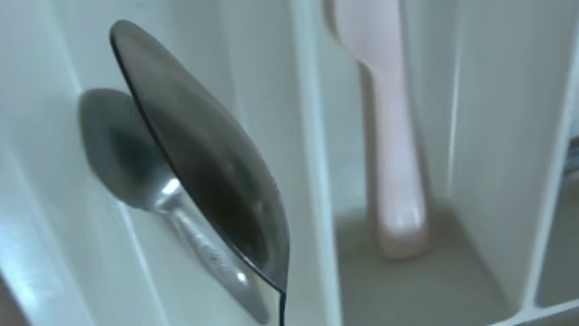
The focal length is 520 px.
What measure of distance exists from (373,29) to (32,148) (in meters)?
0.114

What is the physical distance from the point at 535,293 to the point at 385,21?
0.122 meters

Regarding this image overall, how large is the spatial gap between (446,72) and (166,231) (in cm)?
12.4

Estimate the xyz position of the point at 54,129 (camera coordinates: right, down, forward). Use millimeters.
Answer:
(-75, -11, 164)

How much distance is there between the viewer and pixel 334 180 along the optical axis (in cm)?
20.9

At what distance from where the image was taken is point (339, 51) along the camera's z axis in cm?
18.3

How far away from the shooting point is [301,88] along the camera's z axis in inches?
5.60

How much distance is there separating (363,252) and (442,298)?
39 millimetres

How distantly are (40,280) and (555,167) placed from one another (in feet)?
0.541

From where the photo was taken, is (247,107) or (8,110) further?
(247,107)

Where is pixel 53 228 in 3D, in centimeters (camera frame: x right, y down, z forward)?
(-6.7, 1.9, 14.6)

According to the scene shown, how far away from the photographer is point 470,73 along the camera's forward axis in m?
0.185

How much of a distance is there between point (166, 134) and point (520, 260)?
159 millimetres

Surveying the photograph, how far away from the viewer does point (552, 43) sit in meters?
0.152

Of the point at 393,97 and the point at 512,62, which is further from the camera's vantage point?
the point at 393,97

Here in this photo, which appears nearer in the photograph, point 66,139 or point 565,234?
point 66,139

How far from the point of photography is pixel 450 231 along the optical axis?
0.226 m

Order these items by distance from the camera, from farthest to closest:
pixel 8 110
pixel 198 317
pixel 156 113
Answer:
pixel 198 317, pixel 8 110, pixel 156 113

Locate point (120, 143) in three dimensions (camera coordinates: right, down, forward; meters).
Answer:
(-0.057, -0.006, 0.174)

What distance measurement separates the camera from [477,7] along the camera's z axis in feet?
0.564

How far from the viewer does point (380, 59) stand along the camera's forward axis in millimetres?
186

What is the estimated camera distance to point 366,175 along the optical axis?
211 mm

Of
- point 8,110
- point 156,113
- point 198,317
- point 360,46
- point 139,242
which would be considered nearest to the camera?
point 156,113
